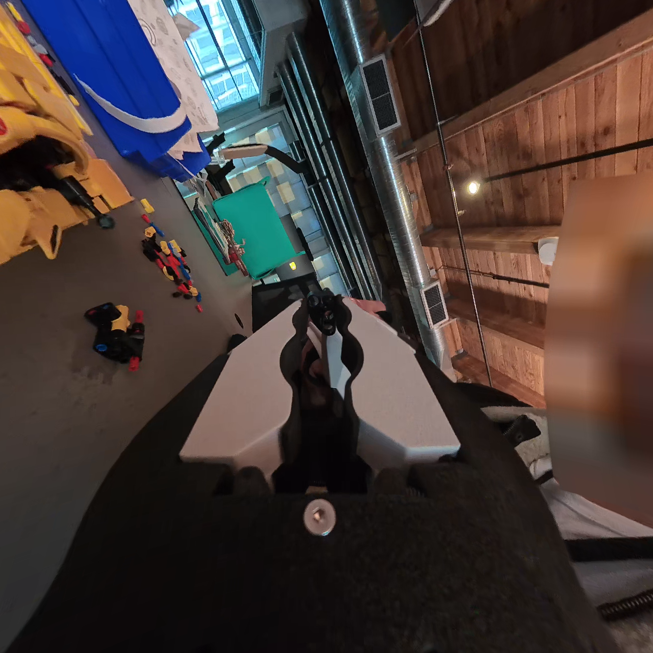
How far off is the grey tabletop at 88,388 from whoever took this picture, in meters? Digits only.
0.137
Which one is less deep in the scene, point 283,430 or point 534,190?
point 283,430
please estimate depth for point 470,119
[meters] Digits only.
2.526
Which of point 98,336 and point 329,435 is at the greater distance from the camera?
point 329,435
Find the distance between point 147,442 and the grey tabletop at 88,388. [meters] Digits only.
0.103
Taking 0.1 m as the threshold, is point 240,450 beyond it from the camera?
no
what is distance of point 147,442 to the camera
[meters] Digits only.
0.066
